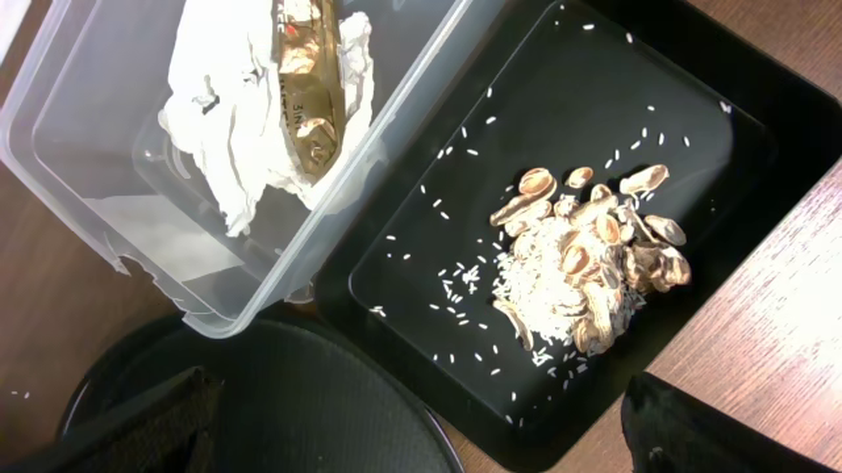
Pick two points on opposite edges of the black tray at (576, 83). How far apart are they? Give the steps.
Actual span: about 28.0 cm
Edges: (412, 389), (720, 28)
Span in the image = sqrt((720 - 412)^2 + (389 - 28)^2) = 475 px
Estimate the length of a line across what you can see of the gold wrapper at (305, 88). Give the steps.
Actual span: about 3.8 cm
Edges: (281, 90), (341, 86)
Span in the image = sqrt((341 - 281)^2 + (90 - 86)^2) = 60 px
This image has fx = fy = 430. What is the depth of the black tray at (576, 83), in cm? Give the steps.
Distance from the camera = focal length * actual span / span in the image = 430 * 28.0 / 475 = 25.3 cm
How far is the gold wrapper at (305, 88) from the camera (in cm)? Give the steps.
Distance from the camera = focal length * actual span / span in the image = 430 * 3.8 / 60 = 27.2 cm
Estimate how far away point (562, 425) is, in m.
0.271
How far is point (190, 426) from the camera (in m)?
0.084
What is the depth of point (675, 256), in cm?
24.9
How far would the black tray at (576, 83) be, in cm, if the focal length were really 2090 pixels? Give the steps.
Distance from the camera = focal length * actual span / span in the image = 2090 * 28.0 / 475 = 123.2 cm
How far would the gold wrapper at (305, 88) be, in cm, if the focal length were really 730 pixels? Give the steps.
Distance from the camera = focal length * actual span / span in the image = 730 * 3.8 / 60 = 46.2 cm
